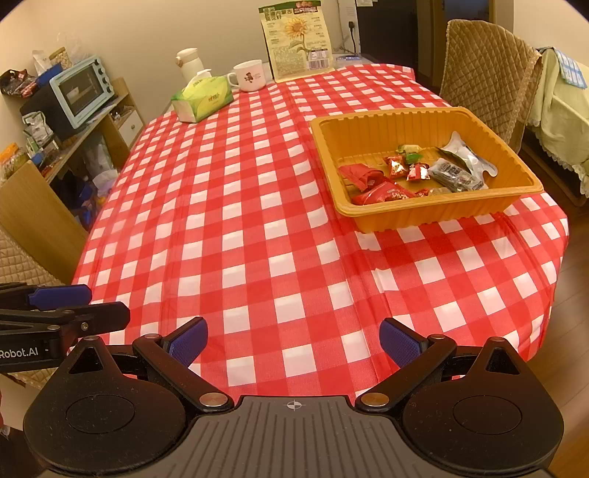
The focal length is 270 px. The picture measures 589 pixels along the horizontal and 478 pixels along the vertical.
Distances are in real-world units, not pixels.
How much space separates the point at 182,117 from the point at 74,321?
0.693 meters

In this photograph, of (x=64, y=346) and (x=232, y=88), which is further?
(x=232, y=88)

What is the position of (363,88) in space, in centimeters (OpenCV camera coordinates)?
(17.7, -41.7, 59.0)

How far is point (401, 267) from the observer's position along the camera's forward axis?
279 millimetres

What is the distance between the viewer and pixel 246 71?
2.100ft

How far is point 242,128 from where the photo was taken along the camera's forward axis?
54.6 centimetres

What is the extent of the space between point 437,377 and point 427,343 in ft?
0.070

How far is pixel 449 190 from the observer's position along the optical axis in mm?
319

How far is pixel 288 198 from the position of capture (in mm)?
375

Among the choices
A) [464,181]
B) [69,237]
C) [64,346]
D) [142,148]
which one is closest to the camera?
[64,346]

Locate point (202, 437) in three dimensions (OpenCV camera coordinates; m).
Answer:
(-0.018, 0.036, 0.044)

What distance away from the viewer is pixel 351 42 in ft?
3.316

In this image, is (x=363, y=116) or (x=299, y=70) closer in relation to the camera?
(x=363, y=116)

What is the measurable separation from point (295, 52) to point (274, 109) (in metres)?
0.286

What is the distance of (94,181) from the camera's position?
3.369ft

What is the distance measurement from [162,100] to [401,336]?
1.693 metres

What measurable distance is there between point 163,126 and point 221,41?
2.755ft

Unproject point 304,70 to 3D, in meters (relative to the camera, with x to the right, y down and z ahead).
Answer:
(0.032, -0.552, 0.697)

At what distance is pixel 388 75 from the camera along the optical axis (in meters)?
0.647

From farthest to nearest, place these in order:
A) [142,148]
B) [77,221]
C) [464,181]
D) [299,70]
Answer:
[77,221], [299,70], [142,148], [464,181]

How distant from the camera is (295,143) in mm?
459

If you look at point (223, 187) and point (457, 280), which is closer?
point (457, 280)

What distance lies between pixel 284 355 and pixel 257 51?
58.76 inches
